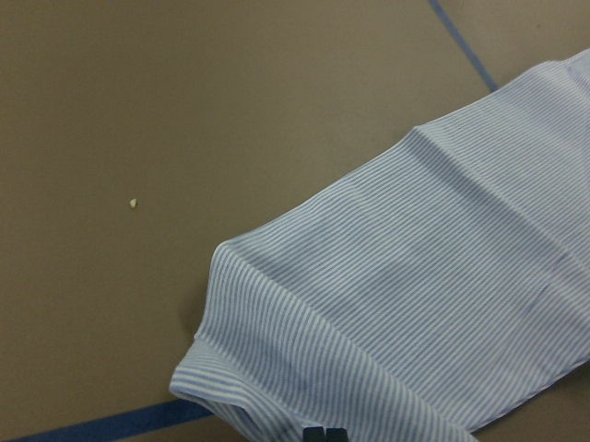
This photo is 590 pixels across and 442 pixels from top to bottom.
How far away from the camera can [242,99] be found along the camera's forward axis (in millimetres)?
296

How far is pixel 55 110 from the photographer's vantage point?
0.257 meters

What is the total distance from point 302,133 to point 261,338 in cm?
15.1

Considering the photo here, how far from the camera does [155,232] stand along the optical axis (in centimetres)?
22.8

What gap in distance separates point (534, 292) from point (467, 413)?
0.304 ft

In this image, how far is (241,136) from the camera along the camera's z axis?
0.909 ft

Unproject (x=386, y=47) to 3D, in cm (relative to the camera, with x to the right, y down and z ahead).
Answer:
(7.8, -15.1, 36.7)

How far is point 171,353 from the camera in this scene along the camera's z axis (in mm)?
197

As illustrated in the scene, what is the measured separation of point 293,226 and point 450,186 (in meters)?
0.118

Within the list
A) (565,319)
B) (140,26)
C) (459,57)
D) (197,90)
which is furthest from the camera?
(459,57)

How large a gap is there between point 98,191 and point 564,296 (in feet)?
0.921

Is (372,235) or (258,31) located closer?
(372,235)

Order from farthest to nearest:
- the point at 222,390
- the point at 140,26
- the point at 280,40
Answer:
the point at 280,40, the point at 140,26, the point at 222,390

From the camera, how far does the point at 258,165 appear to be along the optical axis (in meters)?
0.268

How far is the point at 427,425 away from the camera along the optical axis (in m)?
0.176

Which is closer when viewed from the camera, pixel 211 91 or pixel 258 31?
pixel 211 91

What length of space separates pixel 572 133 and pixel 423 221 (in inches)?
7.41

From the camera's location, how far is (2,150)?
0.234 metres

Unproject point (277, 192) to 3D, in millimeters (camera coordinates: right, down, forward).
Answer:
(-11, -19, 259)

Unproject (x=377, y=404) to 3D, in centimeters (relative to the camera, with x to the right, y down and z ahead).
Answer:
(3.4, 7.6, 17.9)

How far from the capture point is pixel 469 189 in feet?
0.963

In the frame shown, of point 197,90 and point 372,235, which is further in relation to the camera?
point 197,90

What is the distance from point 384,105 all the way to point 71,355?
26.1cm
